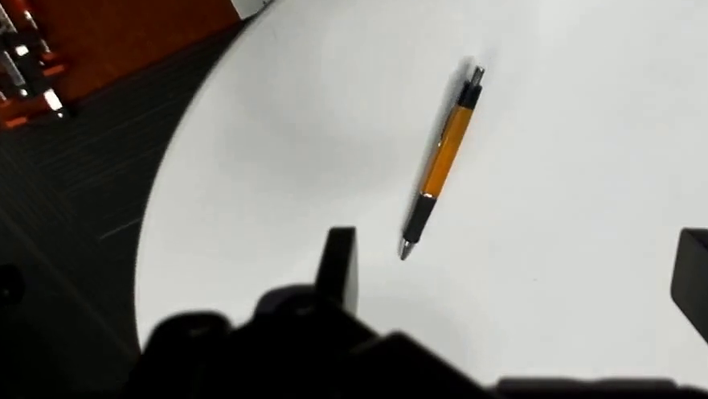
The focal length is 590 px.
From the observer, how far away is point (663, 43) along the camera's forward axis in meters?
0.338

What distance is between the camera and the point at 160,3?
995 millimetres

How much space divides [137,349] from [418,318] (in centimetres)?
105.4

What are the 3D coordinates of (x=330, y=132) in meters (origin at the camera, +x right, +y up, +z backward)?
(-0.013, 0.040, -0.351)

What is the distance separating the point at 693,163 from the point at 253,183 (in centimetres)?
29.0

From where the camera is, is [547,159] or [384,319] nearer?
[547,159]

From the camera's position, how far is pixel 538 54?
0.337 meters

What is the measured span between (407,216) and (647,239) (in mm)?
178

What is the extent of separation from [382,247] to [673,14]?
22.7cm

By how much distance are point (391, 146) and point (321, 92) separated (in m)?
0.054

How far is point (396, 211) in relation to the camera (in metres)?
0.380

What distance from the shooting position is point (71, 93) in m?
1.050

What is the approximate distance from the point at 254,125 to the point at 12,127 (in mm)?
886

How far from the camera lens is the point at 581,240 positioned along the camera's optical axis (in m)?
0.403

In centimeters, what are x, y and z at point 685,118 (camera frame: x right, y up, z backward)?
(21.5, 5.2, -36.5)

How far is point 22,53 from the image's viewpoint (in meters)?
0.995

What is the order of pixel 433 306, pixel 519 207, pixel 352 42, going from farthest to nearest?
pixel 433 306
pixel 519 207
pixel 352 42

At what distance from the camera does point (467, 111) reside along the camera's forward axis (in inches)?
12.96

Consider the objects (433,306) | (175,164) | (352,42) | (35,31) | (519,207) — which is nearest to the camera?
(352,42)

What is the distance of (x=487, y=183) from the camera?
0.375m

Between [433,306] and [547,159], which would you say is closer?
[547,159]

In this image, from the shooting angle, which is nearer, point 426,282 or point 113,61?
point 426,282

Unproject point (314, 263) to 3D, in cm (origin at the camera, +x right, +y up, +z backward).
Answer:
(-2.5, -4.2, -39.2)
